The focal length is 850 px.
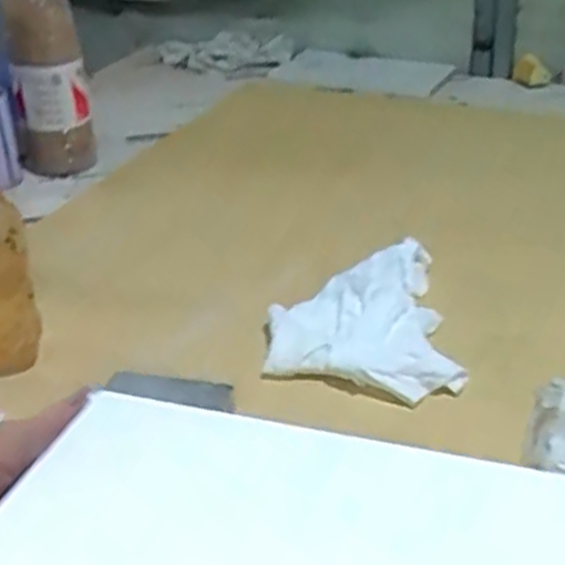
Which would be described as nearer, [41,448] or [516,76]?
[41,448]

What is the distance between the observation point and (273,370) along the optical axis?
706mm

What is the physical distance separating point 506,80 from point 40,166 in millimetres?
754

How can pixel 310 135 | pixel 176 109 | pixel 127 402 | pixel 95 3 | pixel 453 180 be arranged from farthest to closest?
pixel 95 3, pixel 176 109, pixel 310 135, pixel 453 180, pixel 127 402

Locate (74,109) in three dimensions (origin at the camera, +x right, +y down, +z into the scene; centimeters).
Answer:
(-26.7, -22.4, 111.7)

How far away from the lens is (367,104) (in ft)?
4.14

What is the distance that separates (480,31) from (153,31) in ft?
2.01

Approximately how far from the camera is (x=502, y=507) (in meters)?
0.37

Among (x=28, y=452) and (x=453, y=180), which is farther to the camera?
(x=453, y=180)

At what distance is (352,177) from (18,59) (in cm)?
45.3

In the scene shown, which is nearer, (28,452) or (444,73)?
(28,452)

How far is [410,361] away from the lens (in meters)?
0.69

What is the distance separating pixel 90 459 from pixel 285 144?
2.936ft

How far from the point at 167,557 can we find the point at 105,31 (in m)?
1.43

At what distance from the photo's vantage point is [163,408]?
418 mm

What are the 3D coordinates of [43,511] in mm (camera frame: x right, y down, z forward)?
(-118, 113, 431)

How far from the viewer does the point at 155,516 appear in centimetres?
42.9

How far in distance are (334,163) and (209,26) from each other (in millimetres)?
548

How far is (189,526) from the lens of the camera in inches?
16.77

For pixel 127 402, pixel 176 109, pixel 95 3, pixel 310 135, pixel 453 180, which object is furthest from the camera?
pixel 95 3

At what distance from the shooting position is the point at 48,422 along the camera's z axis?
16.98 inches

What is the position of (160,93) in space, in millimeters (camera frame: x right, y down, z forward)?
(-215, -334, 1521)

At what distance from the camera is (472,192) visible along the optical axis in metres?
1.05
